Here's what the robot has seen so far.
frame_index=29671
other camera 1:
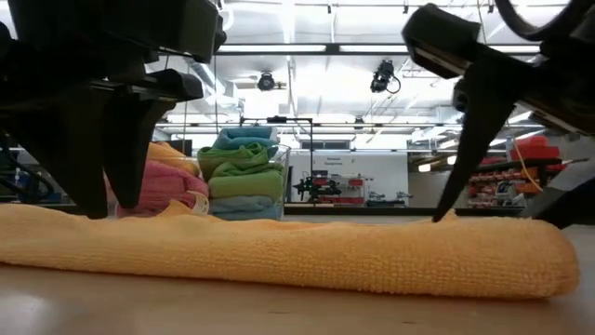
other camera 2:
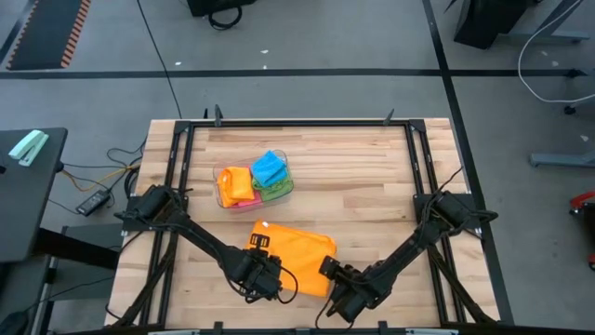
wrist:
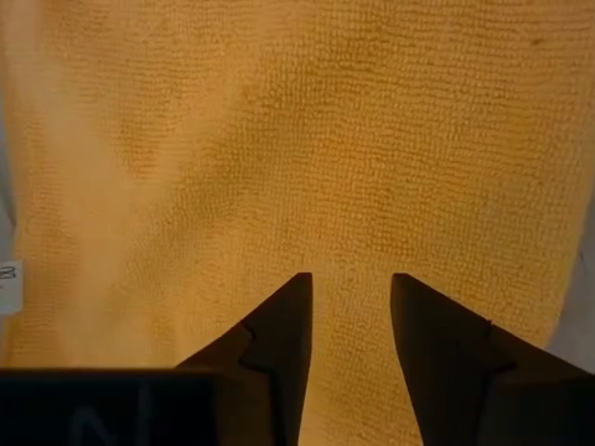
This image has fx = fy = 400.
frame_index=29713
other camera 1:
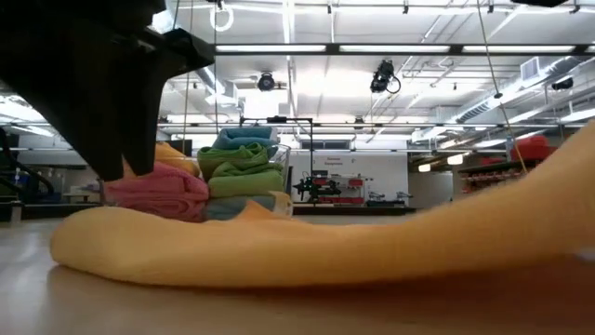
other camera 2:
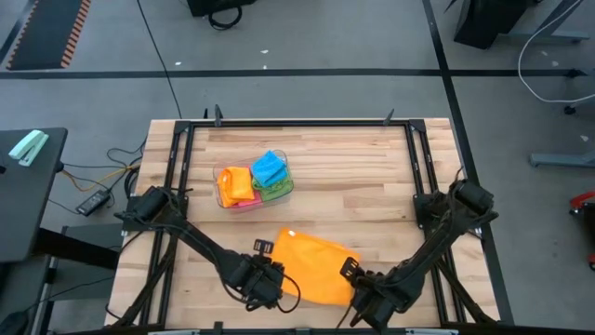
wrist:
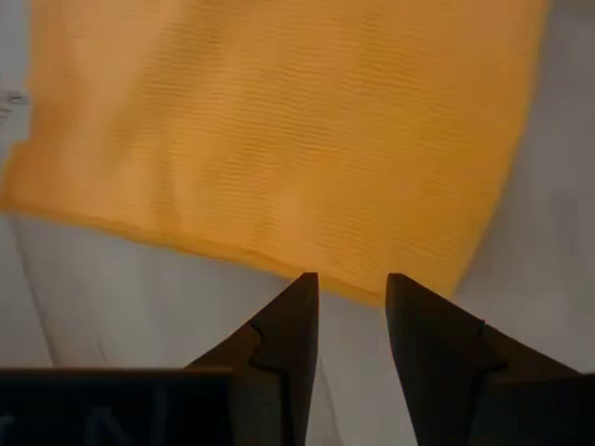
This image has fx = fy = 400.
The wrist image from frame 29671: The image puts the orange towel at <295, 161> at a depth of 13.2 cm.
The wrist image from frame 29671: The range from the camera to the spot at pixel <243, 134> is 13.3 cm.
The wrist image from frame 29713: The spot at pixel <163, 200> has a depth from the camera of 17.6 cm.
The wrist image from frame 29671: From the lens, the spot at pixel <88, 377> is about 3.5 cm away.
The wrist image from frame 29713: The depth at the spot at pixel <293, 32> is 14.9 cm.
